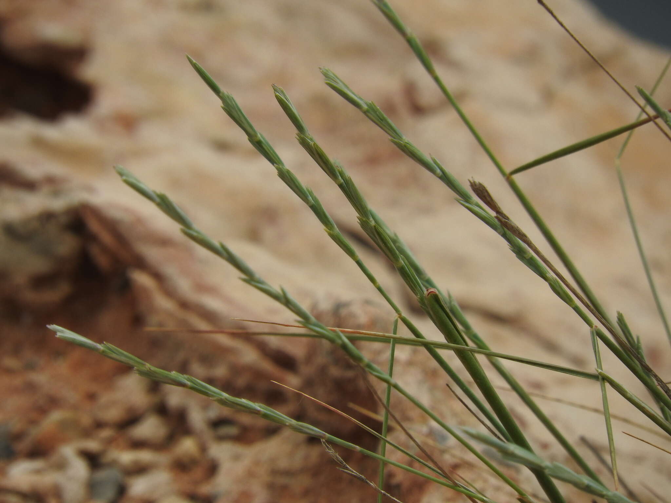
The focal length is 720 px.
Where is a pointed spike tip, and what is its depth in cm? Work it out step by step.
Pixel: (204, 76)
Edge pixels: (186, 54), (220, 96)
Apparent size = √((220 − 186)² + (96 − 54)²) = 54 px
Physical size ≈ 1.4 cm
Depth = focal length × physical size ÷ apparent size = 720 × 1.4 ÷ 54 = 18.7 cm
